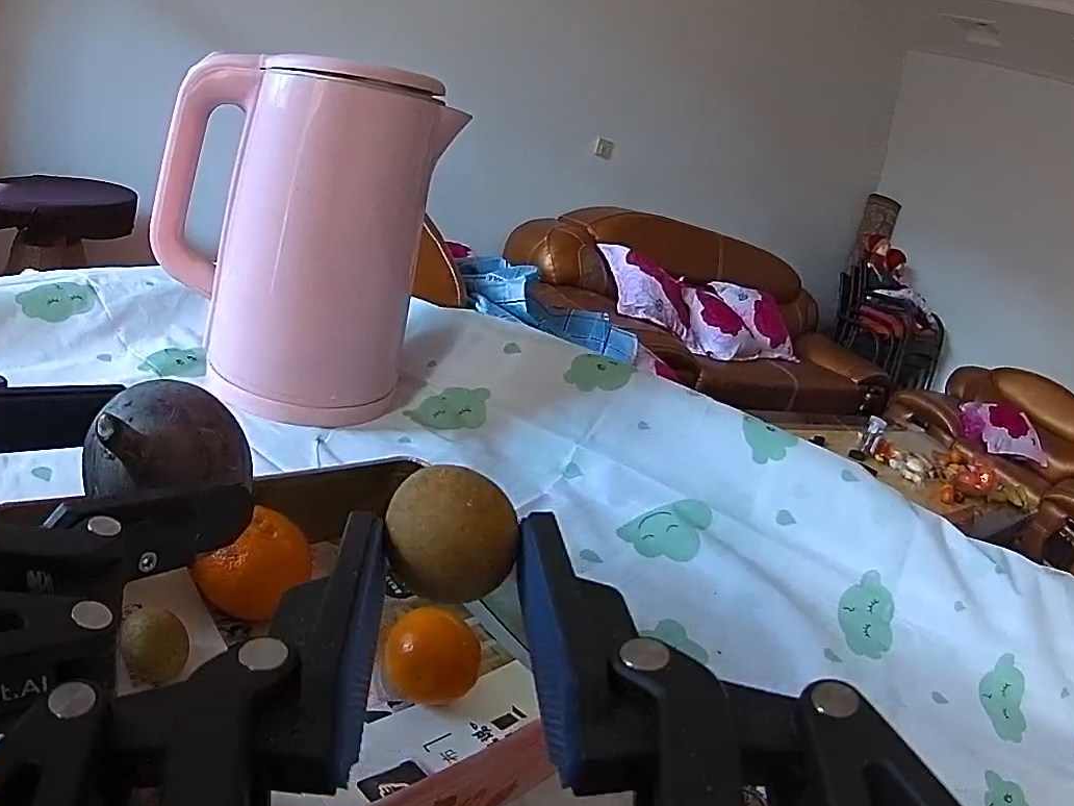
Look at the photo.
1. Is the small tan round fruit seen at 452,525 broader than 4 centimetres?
no
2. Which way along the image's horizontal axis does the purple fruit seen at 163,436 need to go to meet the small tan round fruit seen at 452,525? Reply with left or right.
right
